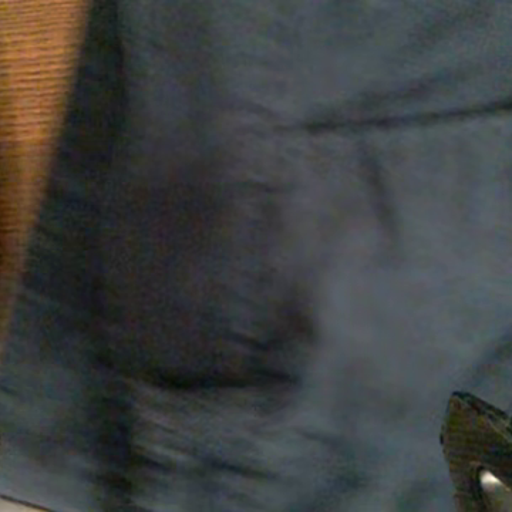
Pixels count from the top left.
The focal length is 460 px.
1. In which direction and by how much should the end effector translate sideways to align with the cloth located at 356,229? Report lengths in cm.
4.7 centimeters right, approximately.
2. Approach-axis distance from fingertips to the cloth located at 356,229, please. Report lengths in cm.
Approximately 7.9 centimeters.
